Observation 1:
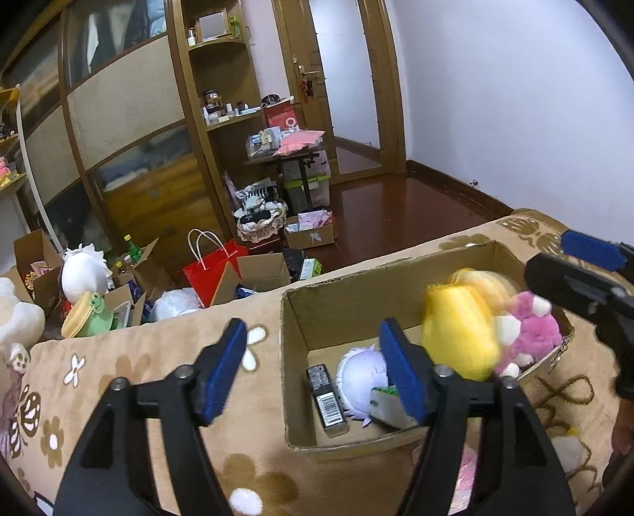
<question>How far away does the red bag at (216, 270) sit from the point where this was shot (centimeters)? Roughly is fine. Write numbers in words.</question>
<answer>seventy-five centimetres</answer>
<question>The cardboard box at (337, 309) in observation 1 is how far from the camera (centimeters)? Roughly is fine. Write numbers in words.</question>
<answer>twenty-four centimetres</answer>
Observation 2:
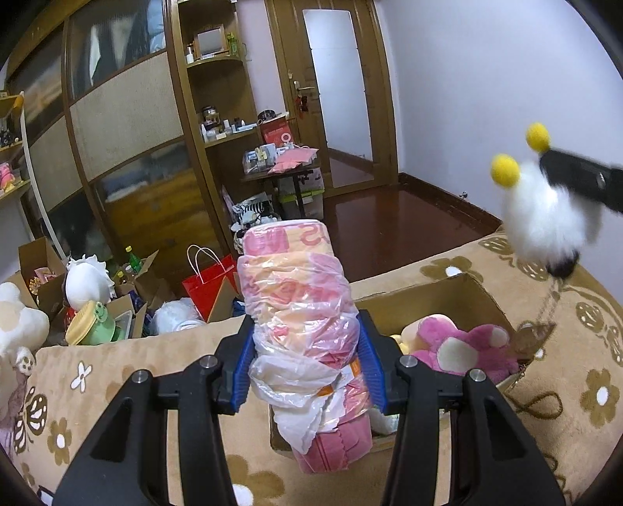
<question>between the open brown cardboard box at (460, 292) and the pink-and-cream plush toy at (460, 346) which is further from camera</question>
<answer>the open brown cardboard box</answer>
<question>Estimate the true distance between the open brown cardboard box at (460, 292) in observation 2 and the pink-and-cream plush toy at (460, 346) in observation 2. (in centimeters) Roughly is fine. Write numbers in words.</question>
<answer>ten centimetres</answer>
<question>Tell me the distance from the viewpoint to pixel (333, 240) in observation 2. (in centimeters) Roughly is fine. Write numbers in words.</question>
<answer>one hundred forty-five centimetres</answer>
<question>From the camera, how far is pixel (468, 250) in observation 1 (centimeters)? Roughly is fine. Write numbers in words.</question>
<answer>twenty-two centimetres</answer>
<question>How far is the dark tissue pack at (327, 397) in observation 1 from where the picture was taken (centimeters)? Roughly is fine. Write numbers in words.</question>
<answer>nineteen centimetres</answer>
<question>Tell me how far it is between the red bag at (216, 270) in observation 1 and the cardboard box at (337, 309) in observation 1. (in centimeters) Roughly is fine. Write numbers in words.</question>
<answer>sixty-one centimetres</answer>
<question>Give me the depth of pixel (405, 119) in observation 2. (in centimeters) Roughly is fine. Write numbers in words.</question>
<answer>one hundred sixty-nine centimetres</answer>
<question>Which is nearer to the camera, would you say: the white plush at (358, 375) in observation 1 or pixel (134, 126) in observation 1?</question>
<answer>the white plush at (358, 375) in observation 1</answer>
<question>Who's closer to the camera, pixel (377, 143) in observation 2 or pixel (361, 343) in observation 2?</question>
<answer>pixel (361, 343) in observation 2</answer>
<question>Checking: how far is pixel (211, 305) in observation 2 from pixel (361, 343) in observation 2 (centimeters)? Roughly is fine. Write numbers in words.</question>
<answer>eighty centimetres</answer>
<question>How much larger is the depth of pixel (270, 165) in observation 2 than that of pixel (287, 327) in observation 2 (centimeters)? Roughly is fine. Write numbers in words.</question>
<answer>one hundred two centimetres</answer>
